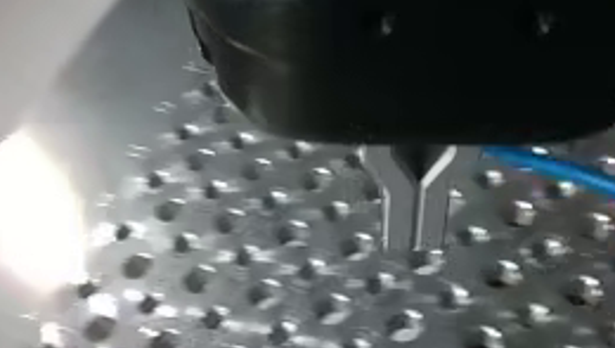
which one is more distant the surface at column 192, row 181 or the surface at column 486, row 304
The surface at column 192, row 181 is more distant.
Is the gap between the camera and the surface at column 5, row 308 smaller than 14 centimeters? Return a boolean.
False
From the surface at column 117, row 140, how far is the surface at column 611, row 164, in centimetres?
I get 15.6 centimeters.
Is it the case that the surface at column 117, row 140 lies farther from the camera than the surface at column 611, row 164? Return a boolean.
True
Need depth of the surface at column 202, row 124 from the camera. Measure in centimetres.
The surface at column 202, row 124 sits about 24.2 centimeters away.
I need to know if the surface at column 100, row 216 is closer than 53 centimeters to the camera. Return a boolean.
True
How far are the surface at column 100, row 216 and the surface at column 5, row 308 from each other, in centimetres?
Around 3.7 centimeters, point to point.
